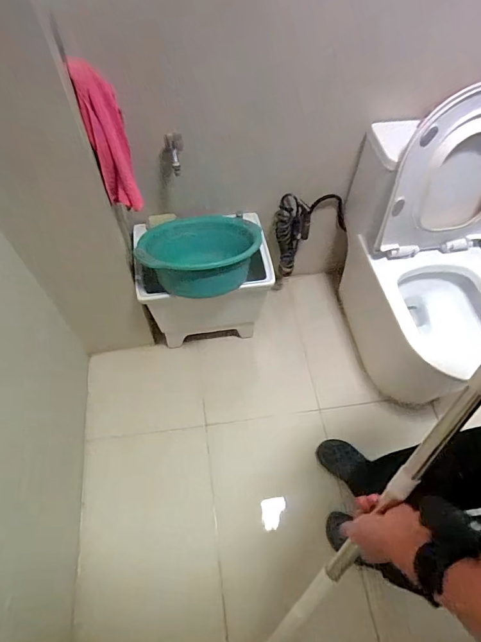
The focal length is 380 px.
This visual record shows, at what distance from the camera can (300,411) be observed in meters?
1.318

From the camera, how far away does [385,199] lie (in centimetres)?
103.8

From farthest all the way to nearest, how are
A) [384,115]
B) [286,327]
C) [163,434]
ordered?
1. [286,327]
2. [163,434]
3. [384,115]

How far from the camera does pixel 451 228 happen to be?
1.084m

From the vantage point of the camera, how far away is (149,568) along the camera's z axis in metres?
1.222

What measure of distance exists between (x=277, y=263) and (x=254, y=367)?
38.9 centimetres

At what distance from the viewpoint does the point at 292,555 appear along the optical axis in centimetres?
129.5

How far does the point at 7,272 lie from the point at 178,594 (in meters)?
1.105

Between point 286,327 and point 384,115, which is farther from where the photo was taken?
point 286,327

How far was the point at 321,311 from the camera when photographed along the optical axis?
57.73 inches

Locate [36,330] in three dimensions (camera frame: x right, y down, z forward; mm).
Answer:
(-632, 31, 1171)

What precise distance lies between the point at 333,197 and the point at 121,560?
1.344m

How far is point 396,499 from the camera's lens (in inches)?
20.41

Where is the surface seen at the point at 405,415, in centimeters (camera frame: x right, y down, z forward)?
(55.3, 31.8, 127.2)

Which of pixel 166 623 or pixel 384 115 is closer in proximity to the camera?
pixel 384 115

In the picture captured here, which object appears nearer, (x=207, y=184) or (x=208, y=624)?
(x=207, y=184)

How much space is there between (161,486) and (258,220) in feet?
3.042

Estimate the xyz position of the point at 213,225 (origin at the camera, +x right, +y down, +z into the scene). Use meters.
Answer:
(-0.080, -0.287, 1.133)

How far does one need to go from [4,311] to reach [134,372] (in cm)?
43.6

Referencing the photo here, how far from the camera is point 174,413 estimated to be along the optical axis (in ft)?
4.191

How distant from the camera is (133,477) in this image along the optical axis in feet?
4.109

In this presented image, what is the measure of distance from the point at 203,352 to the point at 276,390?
11.71 inches

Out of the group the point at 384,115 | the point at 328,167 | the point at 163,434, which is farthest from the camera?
the point at 163,434
